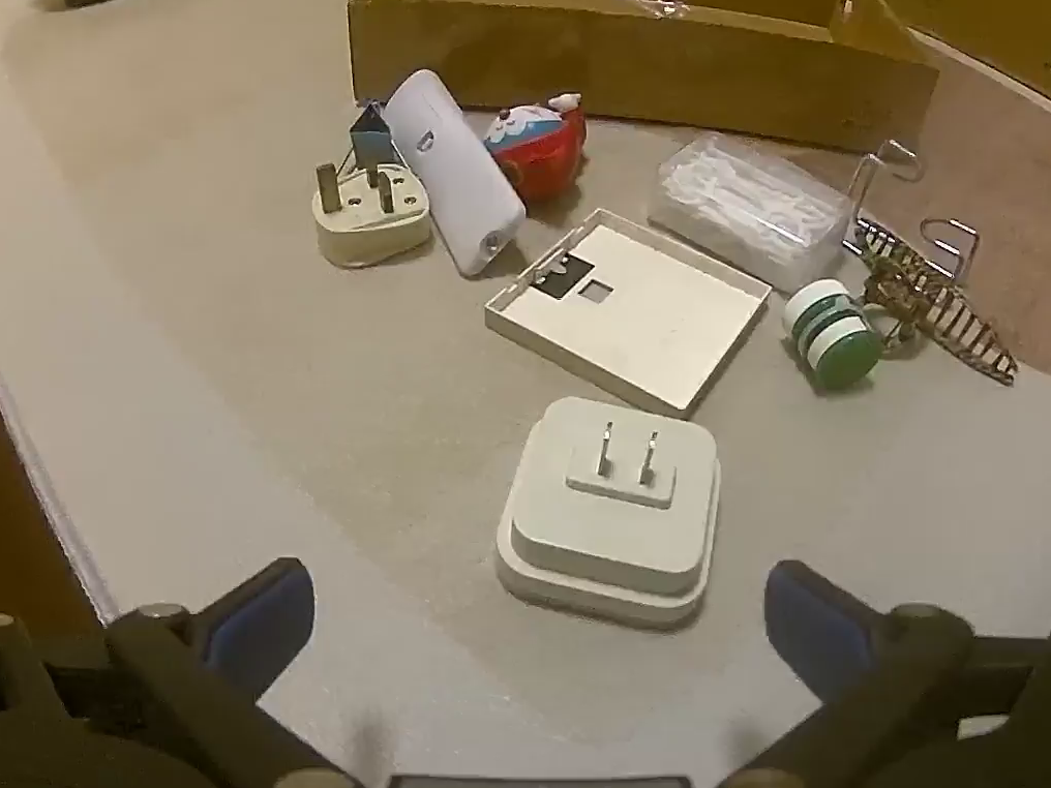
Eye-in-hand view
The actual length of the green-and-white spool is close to 4.3 cm.
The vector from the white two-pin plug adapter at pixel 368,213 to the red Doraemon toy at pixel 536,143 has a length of 8.0 cm.
